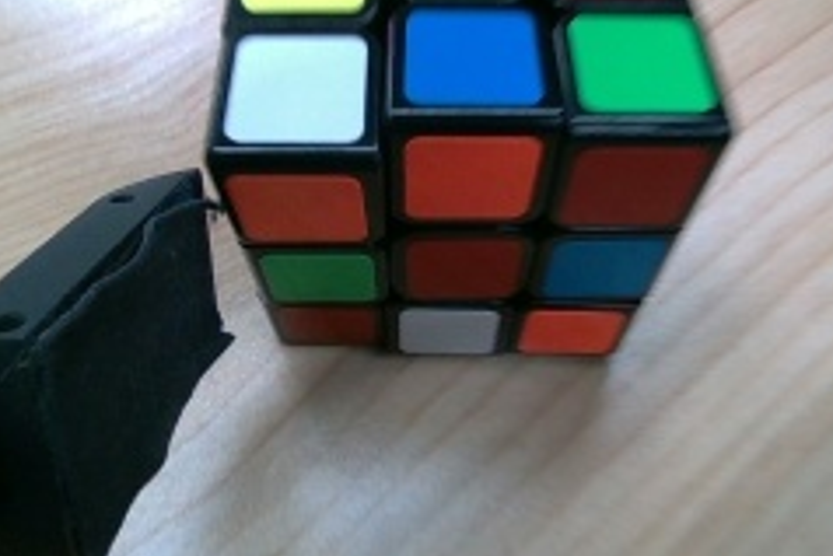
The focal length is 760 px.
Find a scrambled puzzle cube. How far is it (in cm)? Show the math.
Location: (467, 134)
Edge pixels: (218, 81), (721, 107)
Span in pixels = √((721 - 218)² + (107 - 81)²) = 504 px
True span ≈ 5.2 cm
Depth = focal length × true span / span in pixels = 760 × 5.2 / 504 = 7.8 cm
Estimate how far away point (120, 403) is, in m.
0.074
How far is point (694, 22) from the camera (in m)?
0.079
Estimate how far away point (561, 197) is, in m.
0.090
